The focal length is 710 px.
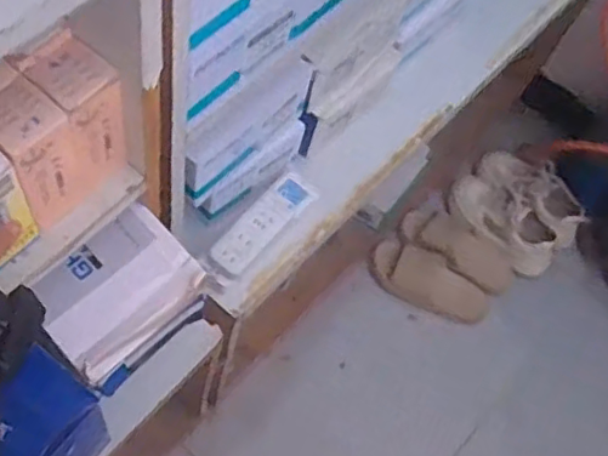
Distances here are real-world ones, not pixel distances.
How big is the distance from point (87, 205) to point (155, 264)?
10.0cm

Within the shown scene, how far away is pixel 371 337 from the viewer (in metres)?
1.450

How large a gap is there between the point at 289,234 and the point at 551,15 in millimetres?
674

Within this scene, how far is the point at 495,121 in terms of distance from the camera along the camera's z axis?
1.697m

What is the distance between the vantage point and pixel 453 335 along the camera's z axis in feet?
4.955

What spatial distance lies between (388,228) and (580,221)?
39.8cm

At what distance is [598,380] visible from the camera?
150.5cm

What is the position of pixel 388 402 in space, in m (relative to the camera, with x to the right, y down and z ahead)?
(0.165, 0.345, 1.422)

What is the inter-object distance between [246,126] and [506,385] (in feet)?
3.091

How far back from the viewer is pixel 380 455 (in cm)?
136.1

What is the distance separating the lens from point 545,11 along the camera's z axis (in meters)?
1.280

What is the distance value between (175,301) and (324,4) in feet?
1.111

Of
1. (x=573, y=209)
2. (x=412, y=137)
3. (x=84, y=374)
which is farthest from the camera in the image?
(x=573, y=209)

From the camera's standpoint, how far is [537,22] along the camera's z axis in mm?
1271

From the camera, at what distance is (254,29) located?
65.1 cm

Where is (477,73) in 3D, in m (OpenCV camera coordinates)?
(0.273, -0.246, 1.183)

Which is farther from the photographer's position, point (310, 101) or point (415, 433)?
point (415, 433)

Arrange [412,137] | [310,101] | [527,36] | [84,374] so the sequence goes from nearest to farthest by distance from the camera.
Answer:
[84,374]
[310,101]
[412,137]
[527,36]

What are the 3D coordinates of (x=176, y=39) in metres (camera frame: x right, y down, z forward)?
(-0.100, -0.147, 0.549)

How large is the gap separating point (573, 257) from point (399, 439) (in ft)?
1.764

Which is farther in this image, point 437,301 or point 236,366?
point 437,301

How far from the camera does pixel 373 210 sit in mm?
1407

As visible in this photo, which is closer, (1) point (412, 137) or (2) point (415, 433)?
(1) point (412, 137)
